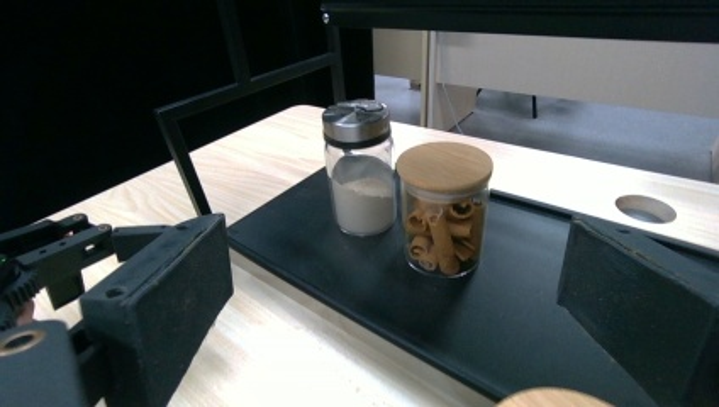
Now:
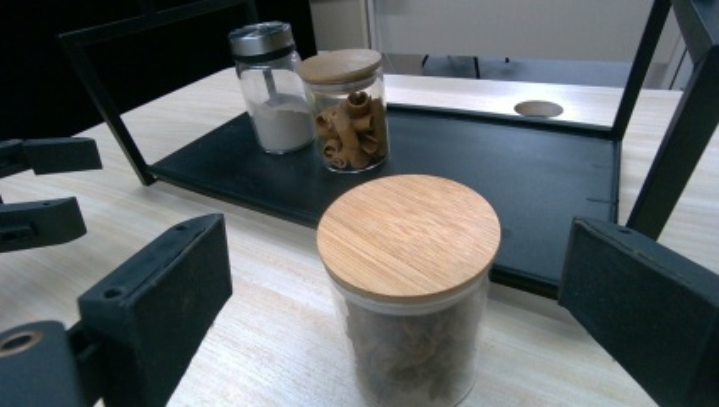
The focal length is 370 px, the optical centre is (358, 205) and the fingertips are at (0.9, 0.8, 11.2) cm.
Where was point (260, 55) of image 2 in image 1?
[355, 142]
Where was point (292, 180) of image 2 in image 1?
[372, 276]
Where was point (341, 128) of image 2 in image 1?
[438, 233]
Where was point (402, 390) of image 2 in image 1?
out of view
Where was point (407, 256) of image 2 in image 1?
out of view
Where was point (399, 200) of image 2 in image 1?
out of view
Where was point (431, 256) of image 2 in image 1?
out of view
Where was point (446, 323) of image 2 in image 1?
out of view
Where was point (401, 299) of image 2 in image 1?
out of view
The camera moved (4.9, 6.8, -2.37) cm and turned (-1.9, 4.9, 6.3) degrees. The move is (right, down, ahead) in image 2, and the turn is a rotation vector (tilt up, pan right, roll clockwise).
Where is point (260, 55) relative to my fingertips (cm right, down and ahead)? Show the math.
Same point in image 1: (355, 142)
Lens distortion: small
Corrected for the turn = (355, 142) rotated by (1.9, -4.9, -6.3) degrees = (316, 131)
Disparity in y = 131 − 55 = 76 px
Pixels from centre = 131 − 205 = -74 px
Depth = (focal length × move down − pixels from centre × move ahead) / disparity = (370 × 6.8 − (-74) × (-2.37)) / 76 = (2516 − 175.38) / 76 = 2340.62 / 76 = 30.8 cm
Right of the camera ≈ -8.3 cm
Down from the camera ≈ -12.6 cm
From the fingertips = (right, down, depth) − fingertips = (-8.3, -12.6, 30.8) − (0.9, 0.8, 11.2) = (-9.2, -13.4, 19.6) cm
If I closed now, would that point be between the fingertips? no
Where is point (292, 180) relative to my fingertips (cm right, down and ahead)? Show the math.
Same point in image 1: (372, 276)
Lens distortion: small
Corrected for the turn = (372, 276) rotated by (1.9, -4.9, -6.3) degrees = (347, 263)
Disparity in y = 263 − 180 = 83 px
Pixels from centre = 263 − 205 = 58 px
Depth = (focal length × move down − pixels from centre × move ahead) / disparity = (370 × 6.8 − 58 × (-2.37)) / 83 = (2516 − (-137.46)) / 83 = 2653.46 / 83 = 32.0 cm
Right of the camera = (x − centre x) × depth / focal length = (292 − 358) × 32.0 / 370 = -5.7 cm
Down from the camera = (y − centre y) × depth / focal length = (180 − 205) × 32.0 / 370 = -2.2 cm
From the fingertips = (right, down, depth) − fingertips = (-5.7, -2.2, 32.0) − (0.9, 0.8, 11.2) = (-6.6, -3.0, 20.8) cm
If I closed now, would that point be between the fingertips? no
